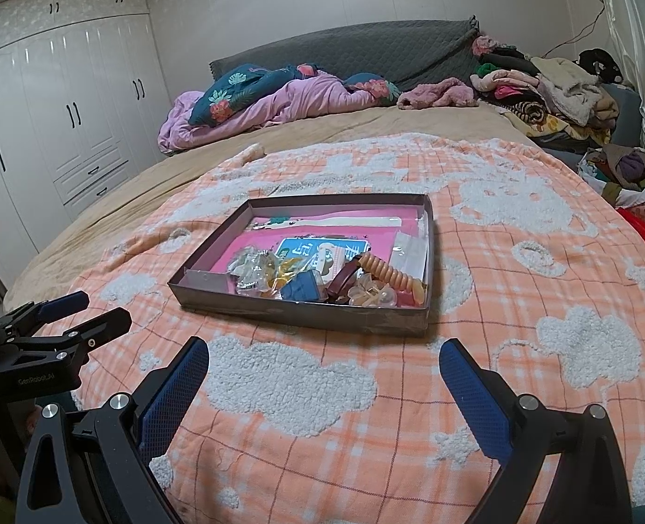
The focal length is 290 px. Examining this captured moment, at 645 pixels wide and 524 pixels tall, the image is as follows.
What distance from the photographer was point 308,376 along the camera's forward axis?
0.801 ft

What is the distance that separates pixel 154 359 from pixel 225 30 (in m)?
2.77

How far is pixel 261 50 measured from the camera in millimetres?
1817

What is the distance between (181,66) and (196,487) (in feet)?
10.49

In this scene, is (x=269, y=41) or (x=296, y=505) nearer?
(x=296, y=505)

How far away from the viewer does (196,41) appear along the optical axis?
1.94m

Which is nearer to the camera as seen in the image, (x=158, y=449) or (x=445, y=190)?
(x=158, y=449)

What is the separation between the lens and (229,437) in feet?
0.66

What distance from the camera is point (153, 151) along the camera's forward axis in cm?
230.6

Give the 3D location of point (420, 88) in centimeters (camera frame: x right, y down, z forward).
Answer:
(53.5, -95.1, 129.4)

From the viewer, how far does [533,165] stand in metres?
0.50

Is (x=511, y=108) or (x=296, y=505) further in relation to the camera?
(x=511, y=108)

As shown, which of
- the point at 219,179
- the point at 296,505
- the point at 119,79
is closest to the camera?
the point at 296,505

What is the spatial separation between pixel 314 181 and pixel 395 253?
327 millimetres

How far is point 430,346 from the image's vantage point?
235 millimetres

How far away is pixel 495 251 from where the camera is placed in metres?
0.31

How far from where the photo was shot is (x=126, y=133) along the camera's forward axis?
196.7cm

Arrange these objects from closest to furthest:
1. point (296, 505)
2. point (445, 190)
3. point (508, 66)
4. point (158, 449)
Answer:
point (158, 449) → point (296, 505) → point (445, 190) → point (508, 66)

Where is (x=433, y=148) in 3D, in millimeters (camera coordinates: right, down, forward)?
(294, -304, 681)

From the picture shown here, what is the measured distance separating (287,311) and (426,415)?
0.523 ft

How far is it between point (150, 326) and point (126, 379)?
0.08 metres

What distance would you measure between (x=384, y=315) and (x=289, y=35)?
2.47 metres

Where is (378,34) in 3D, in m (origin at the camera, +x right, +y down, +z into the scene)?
(0.398, -1.614, 1.532)
